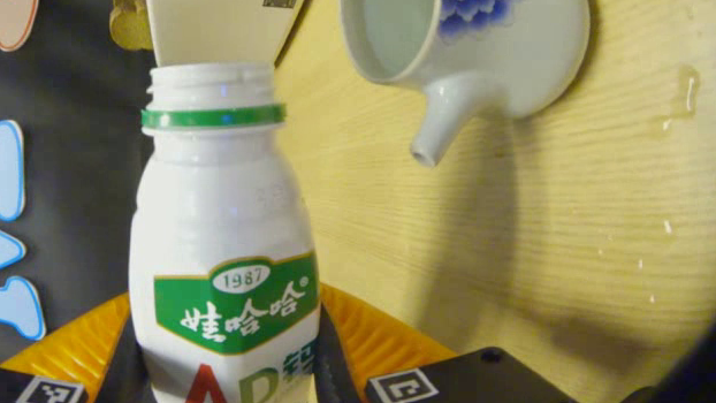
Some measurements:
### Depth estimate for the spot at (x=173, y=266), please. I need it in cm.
8 centimeters.

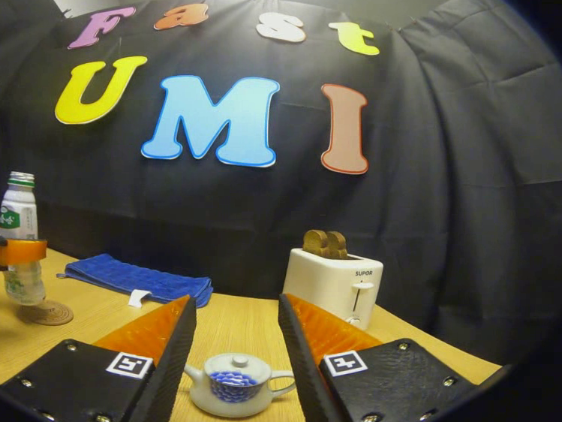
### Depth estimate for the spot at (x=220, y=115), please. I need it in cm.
56 centimeters.

